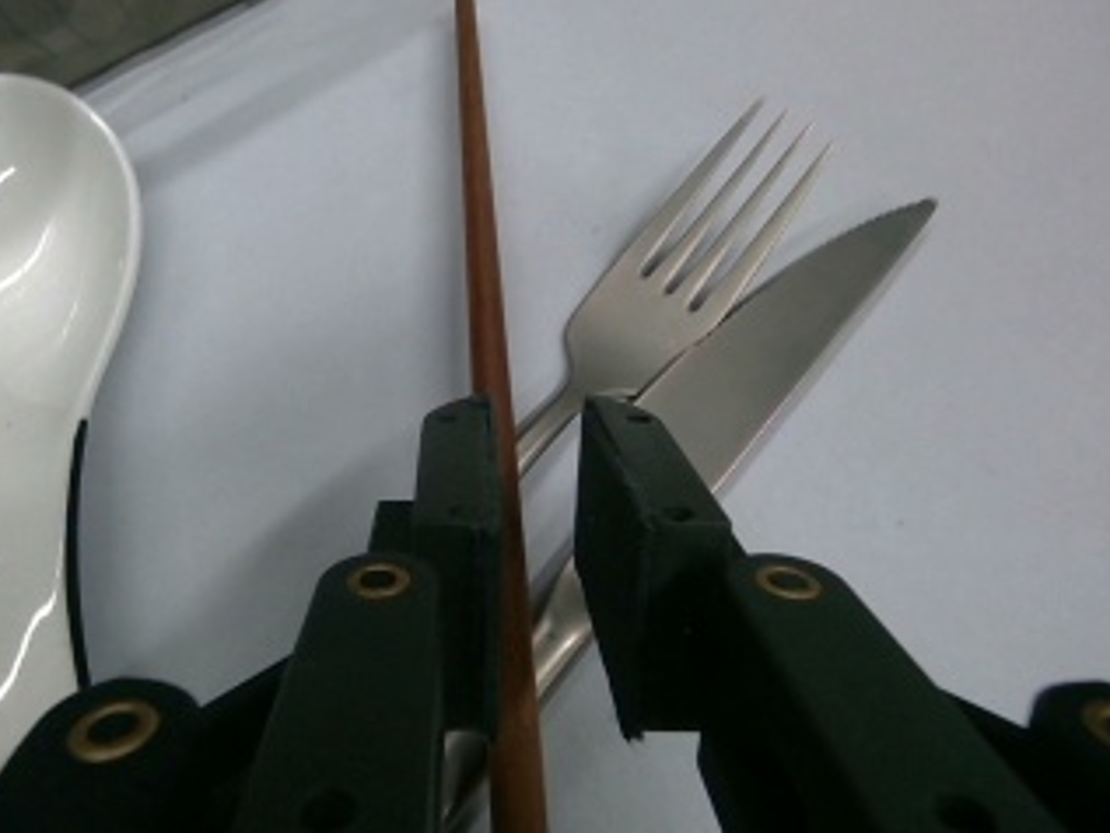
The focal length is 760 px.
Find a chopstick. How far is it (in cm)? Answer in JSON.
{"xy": [516, 789], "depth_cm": 8.2}
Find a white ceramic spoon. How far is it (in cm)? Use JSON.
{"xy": [8, 194], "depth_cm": 13.2}
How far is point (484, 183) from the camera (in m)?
0.160
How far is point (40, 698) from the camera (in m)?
0.098
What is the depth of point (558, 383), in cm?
14.0
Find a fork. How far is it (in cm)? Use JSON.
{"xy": [653, 306], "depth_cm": 14.8}
